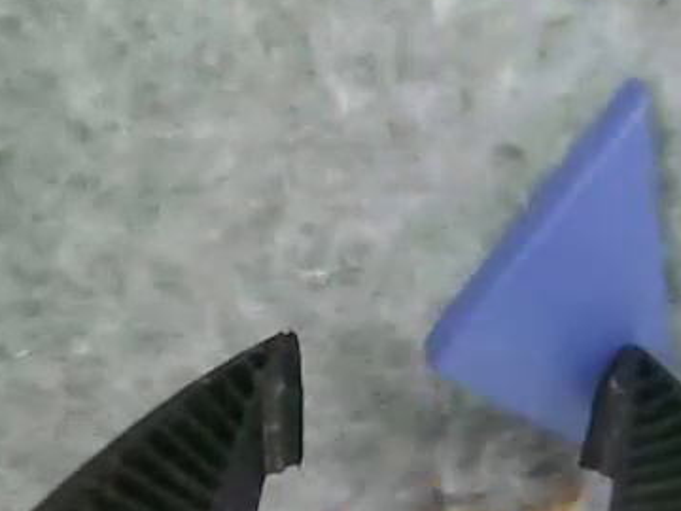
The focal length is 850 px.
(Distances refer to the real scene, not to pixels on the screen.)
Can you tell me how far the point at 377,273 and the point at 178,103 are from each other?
40mm

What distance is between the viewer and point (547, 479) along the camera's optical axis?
0.15 meters

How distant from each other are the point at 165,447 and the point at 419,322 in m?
0.05

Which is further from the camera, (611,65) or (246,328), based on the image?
(246,328)

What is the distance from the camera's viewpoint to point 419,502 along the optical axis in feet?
0.50

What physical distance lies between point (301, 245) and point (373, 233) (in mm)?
12

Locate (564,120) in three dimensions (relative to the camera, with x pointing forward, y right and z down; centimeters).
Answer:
(11.8, 3.1, -1.9)

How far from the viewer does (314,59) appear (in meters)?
0.12

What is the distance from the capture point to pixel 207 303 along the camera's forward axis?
14.2cm

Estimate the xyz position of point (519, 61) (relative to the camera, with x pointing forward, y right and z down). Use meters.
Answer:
(0.115, 0.024, -0.027)

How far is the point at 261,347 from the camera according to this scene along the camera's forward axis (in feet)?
0.39

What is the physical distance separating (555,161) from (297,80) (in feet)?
0.13

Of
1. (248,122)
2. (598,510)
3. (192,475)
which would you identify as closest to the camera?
(192,475)

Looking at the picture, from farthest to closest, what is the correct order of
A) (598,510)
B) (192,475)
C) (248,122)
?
1. (598,510)
2. (248,122)
3. (192,475)

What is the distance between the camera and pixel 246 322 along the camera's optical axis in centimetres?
14.2

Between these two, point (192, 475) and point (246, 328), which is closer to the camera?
point (192, 475)

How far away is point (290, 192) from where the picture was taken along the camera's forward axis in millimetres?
130

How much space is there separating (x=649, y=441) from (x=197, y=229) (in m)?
0.07

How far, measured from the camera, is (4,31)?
126 millimetres

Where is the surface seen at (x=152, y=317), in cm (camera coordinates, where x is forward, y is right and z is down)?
(14.5, -3.2, 1.0)

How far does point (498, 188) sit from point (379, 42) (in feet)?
0.09

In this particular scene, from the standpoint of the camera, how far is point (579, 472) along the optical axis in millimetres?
144

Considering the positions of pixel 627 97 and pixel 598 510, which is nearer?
pixel 627 97
